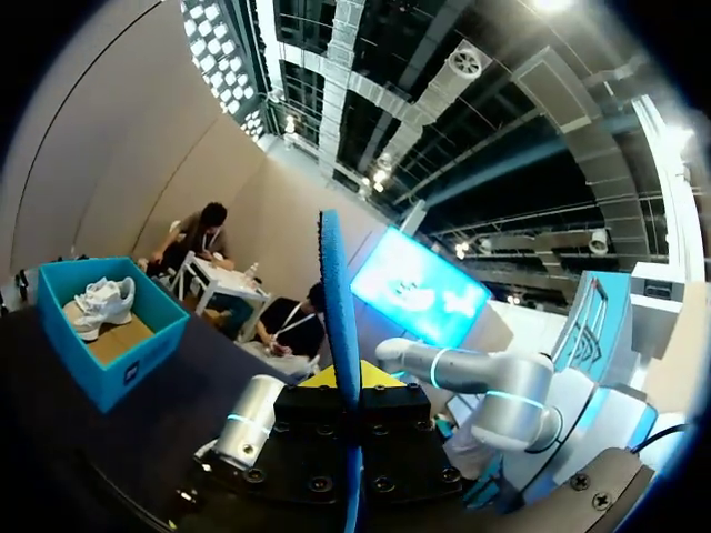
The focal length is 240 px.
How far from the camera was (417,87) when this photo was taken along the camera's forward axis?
142.05 inches

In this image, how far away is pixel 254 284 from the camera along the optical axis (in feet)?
6.034

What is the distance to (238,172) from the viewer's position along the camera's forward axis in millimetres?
2078

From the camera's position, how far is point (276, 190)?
2206 mm

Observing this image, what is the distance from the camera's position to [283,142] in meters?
7.333

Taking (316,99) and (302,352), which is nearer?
(302,352)

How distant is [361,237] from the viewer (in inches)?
88.36

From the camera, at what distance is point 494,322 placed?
2272 mm

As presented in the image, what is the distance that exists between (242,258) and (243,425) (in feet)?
6.708

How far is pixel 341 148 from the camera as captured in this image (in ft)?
22.444

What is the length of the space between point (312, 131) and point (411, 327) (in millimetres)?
7316

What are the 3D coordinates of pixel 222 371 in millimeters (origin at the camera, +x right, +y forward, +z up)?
(-424, 629, -323)

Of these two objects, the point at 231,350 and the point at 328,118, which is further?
the point at 328,118

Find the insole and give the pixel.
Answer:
(339, 322)

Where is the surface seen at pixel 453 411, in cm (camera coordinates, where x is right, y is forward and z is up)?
(111.3, 210.8, -154.8)

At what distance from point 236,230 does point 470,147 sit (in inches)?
198.97

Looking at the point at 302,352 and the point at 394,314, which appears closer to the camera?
the point at 302,352

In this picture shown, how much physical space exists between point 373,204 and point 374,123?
3103 millimetres
